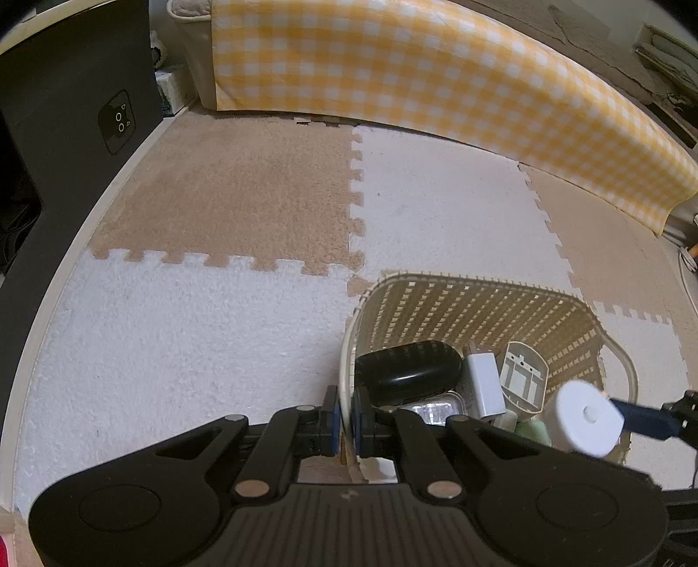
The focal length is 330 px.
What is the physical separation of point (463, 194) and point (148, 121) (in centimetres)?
47.7

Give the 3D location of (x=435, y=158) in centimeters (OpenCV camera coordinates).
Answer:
(12.6, -23.0, 42.0)

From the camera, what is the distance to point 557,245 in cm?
37.4

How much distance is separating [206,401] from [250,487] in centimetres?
18.4

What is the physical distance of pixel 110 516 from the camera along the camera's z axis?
4.1 cm

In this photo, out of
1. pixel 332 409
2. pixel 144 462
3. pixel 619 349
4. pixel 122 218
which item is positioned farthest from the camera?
pixel 122 218

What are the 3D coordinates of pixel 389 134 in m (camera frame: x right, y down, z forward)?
(0.063, -0.277, 0.436)

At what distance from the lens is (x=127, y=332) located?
0.232 meters

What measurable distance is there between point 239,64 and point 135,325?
373 mm

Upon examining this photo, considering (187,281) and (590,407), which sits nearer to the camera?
(590,407)

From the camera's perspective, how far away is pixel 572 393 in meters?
0.148

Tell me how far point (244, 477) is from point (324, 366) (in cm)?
18.7

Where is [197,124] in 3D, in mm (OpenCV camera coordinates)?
(-233, -297, 397)

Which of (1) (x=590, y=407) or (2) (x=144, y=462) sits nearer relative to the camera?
(2) (x=144, y=462)

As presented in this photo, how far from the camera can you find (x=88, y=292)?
0.242 meters

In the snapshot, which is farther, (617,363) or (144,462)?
(617,363)

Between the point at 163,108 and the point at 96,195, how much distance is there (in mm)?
214

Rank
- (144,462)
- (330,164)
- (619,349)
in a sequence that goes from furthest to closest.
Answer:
1. (330,164)
2. (619,349)
3. (144,462)

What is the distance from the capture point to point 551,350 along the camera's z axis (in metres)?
0.234

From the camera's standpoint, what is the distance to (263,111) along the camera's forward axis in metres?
0.431

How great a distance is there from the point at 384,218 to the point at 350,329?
0.718 ft

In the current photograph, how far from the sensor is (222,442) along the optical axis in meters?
0.078

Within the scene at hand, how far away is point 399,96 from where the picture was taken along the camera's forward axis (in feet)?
1.276
